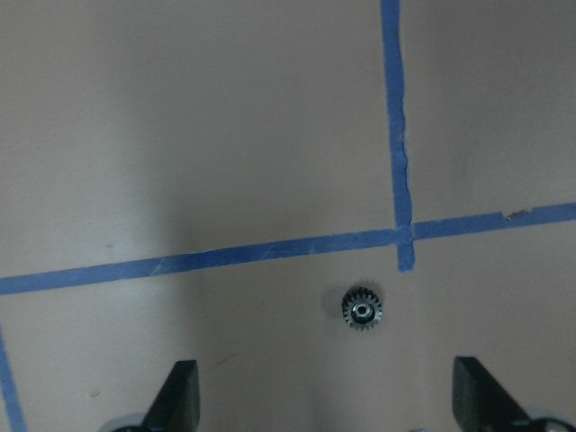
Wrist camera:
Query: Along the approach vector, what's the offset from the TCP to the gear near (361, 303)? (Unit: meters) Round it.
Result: 0.07
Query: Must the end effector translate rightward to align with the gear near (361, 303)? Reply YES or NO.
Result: YES
